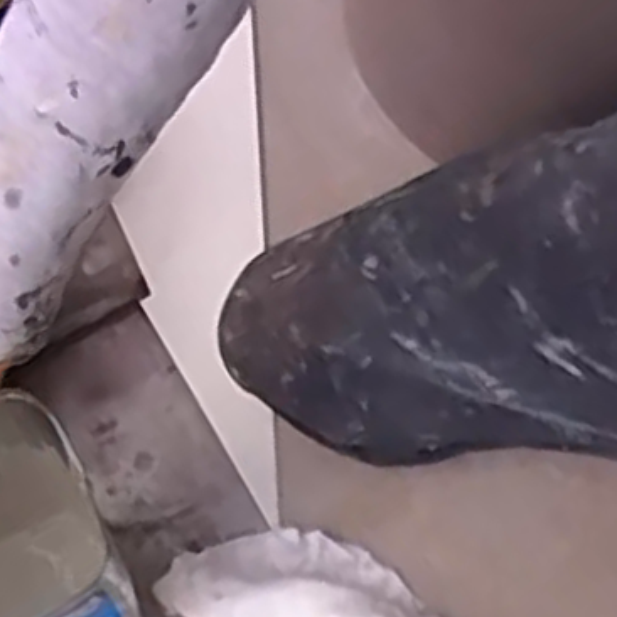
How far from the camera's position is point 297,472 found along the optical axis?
744mm

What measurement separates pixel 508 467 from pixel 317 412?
0.151 m

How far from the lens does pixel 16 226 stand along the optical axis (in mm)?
393

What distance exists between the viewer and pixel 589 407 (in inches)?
22.04

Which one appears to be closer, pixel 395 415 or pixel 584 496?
pixel 395 415

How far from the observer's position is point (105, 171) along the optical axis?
15.82 inches

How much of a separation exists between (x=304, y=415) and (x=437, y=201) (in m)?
0.161

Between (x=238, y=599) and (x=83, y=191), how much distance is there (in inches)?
13.48

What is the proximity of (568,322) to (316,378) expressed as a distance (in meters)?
0.173

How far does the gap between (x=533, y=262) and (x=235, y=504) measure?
0.926ft

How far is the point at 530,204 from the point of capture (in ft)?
1.904

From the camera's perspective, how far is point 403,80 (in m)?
0.822

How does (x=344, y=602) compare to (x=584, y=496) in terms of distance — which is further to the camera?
(x=584, y=496)

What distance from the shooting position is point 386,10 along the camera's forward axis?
2.603 feet

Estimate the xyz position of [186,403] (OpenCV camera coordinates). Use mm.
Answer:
(-85, 65, 767)

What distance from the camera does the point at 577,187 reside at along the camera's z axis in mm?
573

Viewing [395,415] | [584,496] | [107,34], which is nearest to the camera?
[107,34]

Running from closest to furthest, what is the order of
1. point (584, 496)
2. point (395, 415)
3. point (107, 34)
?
point (107, 34)
point (395, 415)
point (584, 496)

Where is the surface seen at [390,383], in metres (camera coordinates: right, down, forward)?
(0.045, 0.042, 0.632)

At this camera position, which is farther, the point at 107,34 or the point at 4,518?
the point at 4,518

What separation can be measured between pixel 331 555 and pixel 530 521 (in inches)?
5.12

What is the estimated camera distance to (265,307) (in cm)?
67.8

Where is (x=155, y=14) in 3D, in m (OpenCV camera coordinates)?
(-0.052, -0.100, 0.371)
